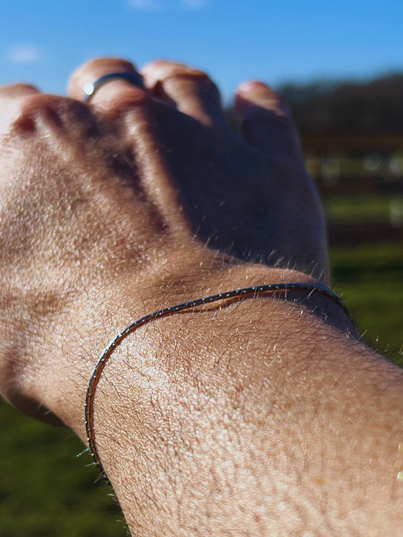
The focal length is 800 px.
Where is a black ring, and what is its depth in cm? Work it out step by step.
Location: (111, 76)
Edge pixels: (83, 88), (141, 76)
Size in pixels = √((141 − 83)² + (88 − 76)²) = 59 px
True size ≈ 1.9 cm
Depth = focal length × true size / size in pixels = 800 × 1.9 / 59 = 25.8 cm
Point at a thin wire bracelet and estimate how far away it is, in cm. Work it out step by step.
Location: (171, 311)
Edge pixels: (87, 397), (323, 285)
Size in pixels = √((323 − 87)² + (397 − 285)²) = 261 px
True size ≈ 5.9 cm
Depth = focal length × true size / size in pixels = 800 × 5.9 / 261 = 18.1 cm
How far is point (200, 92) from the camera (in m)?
0.26
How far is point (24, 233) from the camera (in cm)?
20.4
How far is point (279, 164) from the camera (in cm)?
23.9
